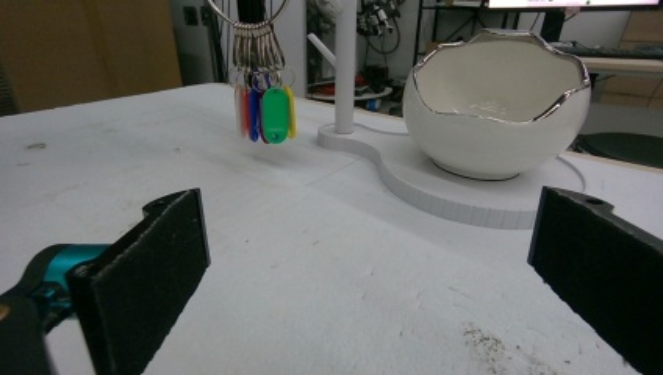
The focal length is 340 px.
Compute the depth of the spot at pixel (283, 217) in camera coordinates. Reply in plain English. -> The camera sees the spot at pixel (283, 217) at a depth of 241 mm.
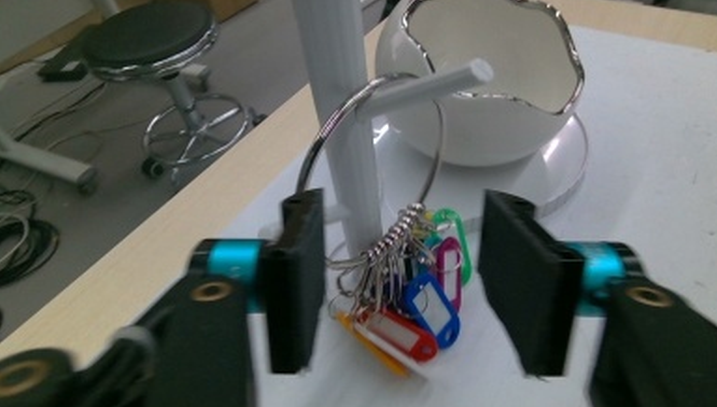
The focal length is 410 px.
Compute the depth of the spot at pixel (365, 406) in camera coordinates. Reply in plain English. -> The camera sees the spot at pixel (365, 406) at a depth of 204 mm.
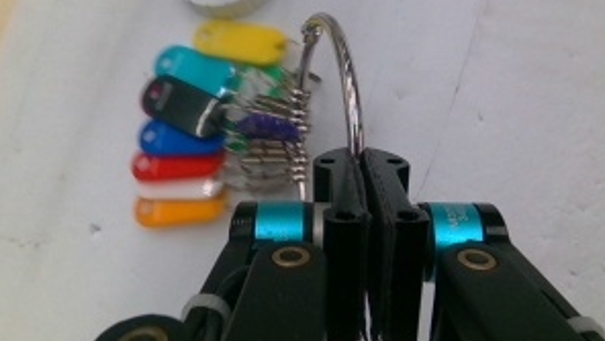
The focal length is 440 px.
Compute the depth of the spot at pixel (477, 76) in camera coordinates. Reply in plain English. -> The camera sees the spot at pixel (477, 76) at a depth of 195 mm.
